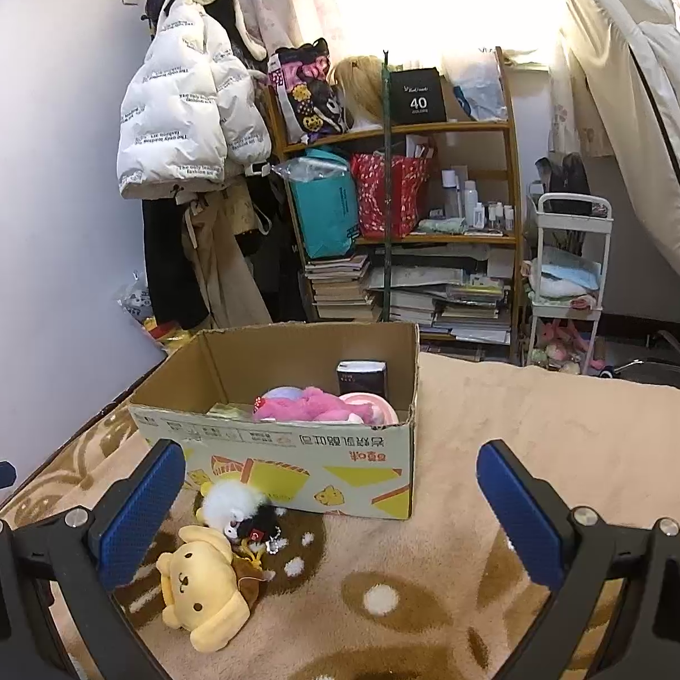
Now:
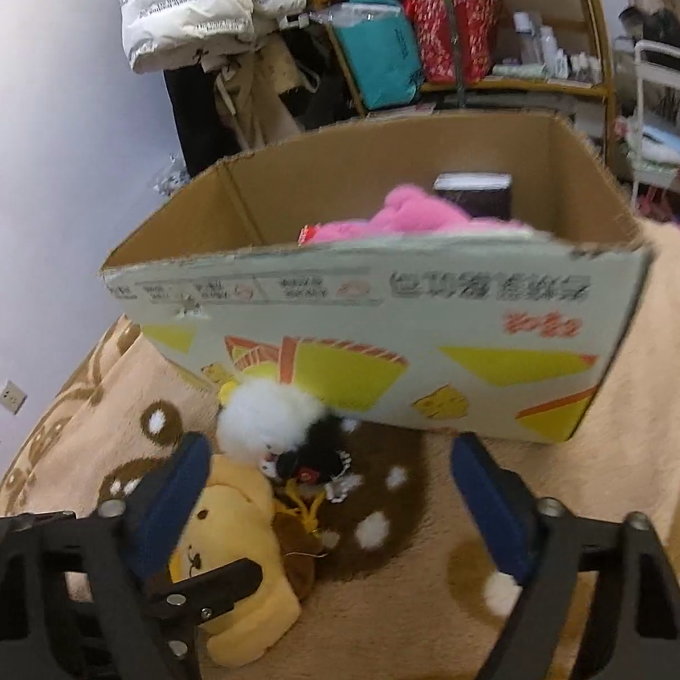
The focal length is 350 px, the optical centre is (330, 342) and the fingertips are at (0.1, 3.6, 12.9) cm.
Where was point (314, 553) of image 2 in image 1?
[259, 578]
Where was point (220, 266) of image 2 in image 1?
[220, 421]
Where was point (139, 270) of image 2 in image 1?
[167, 414]
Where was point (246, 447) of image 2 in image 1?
[221, 518]
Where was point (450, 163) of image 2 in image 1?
[349, 352]
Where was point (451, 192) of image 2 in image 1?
[347, 373]
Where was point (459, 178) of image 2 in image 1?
[353, 365]
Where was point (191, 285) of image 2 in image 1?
[200, 427]
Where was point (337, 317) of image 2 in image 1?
[276, 451]
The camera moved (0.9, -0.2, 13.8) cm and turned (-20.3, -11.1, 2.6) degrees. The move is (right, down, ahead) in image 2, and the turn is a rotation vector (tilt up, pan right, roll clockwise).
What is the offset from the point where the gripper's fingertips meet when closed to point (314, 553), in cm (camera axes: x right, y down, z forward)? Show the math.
Same point in image 1: (259, 578)
Lens distortion: too large to triangulate
Depth ≈ 14.2 cm
Right of the camera ≈ -0.8 cm
Down from the camera ≈ 9.9 cm
From the fingertips = (right, down, depth) - fingertips = (-0.8, 9.9, 14.2) - (0.1, 3.6, 12.9) = (-0.9, 6.3, 1.3) cm
Is that point where the fingertips would close? no
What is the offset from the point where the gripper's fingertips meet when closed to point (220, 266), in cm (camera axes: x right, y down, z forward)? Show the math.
Same point in image 1: (220, 421)
Lens distortion: small
Without the rotation = (220, 421) rotated by (20.3, 11.1, -2.6) degrees = (294, 298)
Disparity in x = 294 - 220 = 74 px
Pixels from centre = 294 - 330 = -36 px
Depth = (focal length × move right - pixels from centre × move ahead) / disparity = (350 × 0.9 - (-36) × 13.8) / 74 = (315 - (-496.8)) / 74 = 811.8 / 74 = 11.0 cm
Right of the camera ≈ -3.7 cm
Down from the camera ≈ -2.5 cm
From the fingertips = (right, down, depth) - fingertips = (-3.7, -2.5, 11.0) - (0.1, 3.6, 12.9) = (-3.8, -6.1, -1.9) cm
Is that point where the fingertips would close? no
